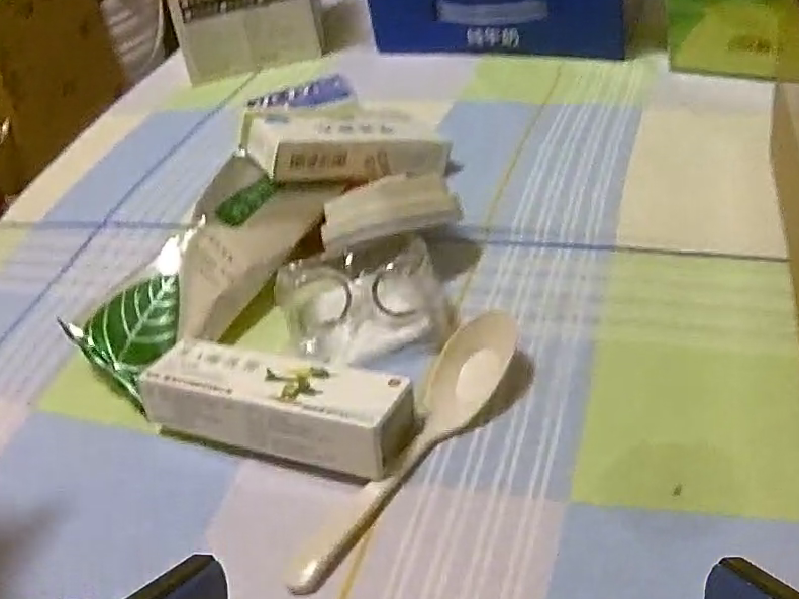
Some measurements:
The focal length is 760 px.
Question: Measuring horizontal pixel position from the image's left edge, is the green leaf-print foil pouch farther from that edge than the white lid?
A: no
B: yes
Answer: A

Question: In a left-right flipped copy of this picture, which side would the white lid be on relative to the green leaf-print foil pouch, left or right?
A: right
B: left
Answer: B

